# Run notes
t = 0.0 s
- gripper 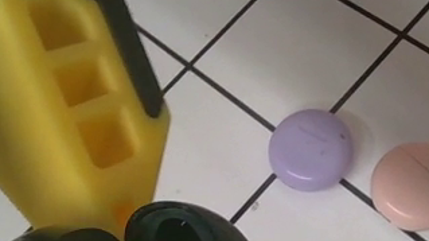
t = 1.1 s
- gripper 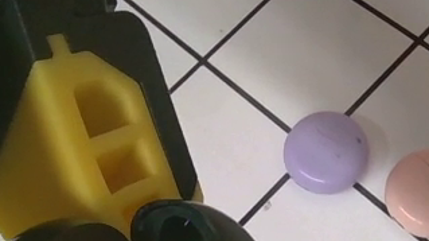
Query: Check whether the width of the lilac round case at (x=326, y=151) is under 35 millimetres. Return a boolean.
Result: False
